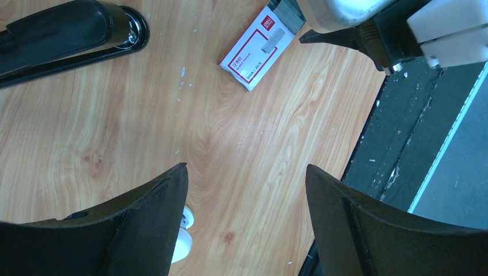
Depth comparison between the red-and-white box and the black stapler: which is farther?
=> The red-and-white box is further.
